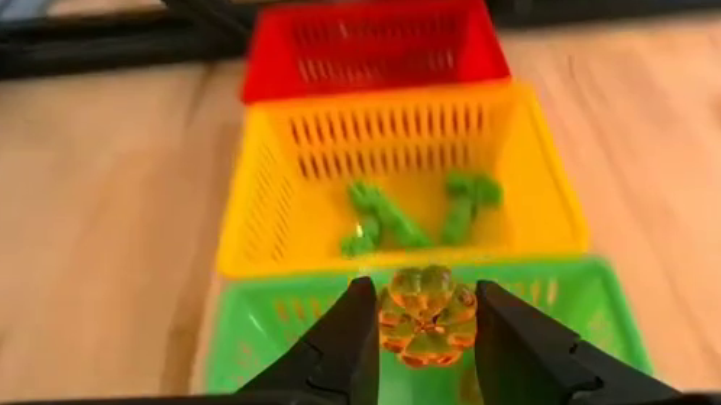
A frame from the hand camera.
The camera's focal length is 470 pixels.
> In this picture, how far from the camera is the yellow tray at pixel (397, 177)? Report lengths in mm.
From the viewpoint of this photo, the yellow tray at pixel (397, 177) is 287 mm away.
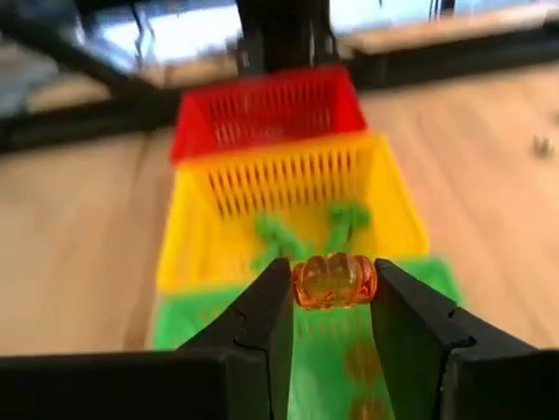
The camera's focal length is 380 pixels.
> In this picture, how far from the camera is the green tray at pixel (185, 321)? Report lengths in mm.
From the viewpoint of this photo, the green tray at pixel (185, 321) is 206 mm away.
